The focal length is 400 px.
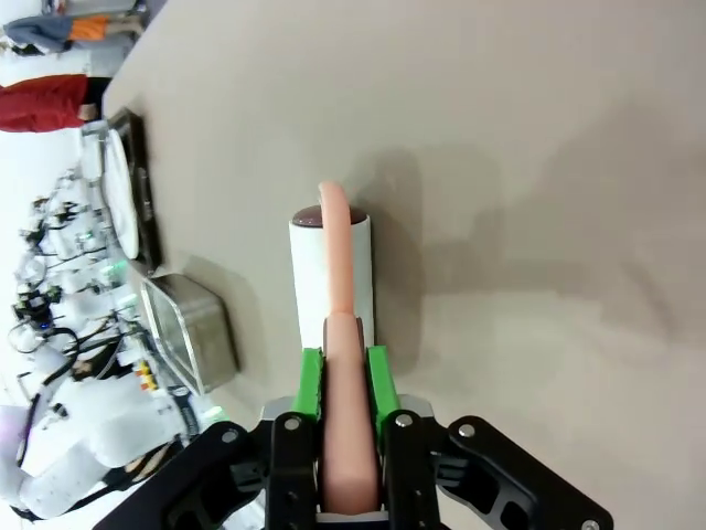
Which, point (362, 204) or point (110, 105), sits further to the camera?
point (110, 105)

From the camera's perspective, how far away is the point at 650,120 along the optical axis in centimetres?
10.4

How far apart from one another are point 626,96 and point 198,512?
7.22 inches

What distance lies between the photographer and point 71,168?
3.65m

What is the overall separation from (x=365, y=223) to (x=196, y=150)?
0.26 m

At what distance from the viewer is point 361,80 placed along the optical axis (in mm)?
197

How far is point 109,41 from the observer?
319.3 cm

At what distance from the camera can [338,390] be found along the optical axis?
0.12 m

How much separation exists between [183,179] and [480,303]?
14.96 inches

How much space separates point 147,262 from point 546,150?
2.017 ft

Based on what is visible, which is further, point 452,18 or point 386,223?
point 386,223

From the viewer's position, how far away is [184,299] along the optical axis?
42.0 centimetres

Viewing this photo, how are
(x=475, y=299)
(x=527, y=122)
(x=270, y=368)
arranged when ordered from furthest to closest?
(x=270, y=368), (x=475, y=299), (x=527, y=122)

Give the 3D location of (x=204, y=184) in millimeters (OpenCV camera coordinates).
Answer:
(-155, -90, 388)

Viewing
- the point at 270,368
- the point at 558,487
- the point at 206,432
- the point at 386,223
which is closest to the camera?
the point at 558,487

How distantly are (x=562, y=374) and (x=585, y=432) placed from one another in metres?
0.03

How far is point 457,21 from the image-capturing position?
14.6 cm

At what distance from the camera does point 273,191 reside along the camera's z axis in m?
0.29

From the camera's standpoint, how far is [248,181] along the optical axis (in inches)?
12.48

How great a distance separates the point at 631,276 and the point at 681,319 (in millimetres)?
27

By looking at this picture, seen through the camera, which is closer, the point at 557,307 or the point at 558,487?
the point at 558,487

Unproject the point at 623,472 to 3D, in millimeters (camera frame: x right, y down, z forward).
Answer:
(129, 95, 143)

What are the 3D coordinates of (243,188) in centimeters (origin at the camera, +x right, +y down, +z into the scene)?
(-9.4, -7.1, 32.6)
